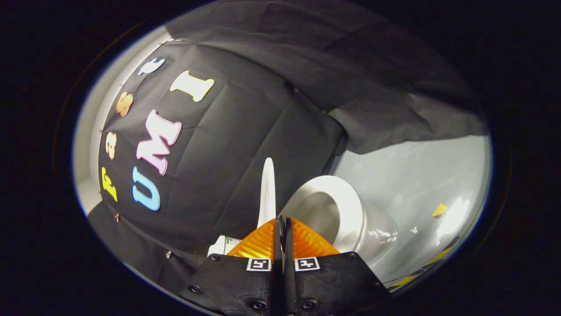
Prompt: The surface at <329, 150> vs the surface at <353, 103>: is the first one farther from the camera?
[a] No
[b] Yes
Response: b

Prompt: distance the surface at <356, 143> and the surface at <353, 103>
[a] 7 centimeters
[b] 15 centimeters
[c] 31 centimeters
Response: c

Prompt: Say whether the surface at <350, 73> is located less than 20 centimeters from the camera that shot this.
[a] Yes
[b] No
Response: b

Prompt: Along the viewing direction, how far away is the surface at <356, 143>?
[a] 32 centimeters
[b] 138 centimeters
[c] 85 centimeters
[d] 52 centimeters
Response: c

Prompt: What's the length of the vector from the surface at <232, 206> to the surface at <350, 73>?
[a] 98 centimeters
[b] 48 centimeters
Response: a

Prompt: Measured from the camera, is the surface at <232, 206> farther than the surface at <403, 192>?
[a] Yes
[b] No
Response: a

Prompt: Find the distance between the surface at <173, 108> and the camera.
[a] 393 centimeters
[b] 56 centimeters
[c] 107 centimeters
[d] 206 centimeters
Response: b

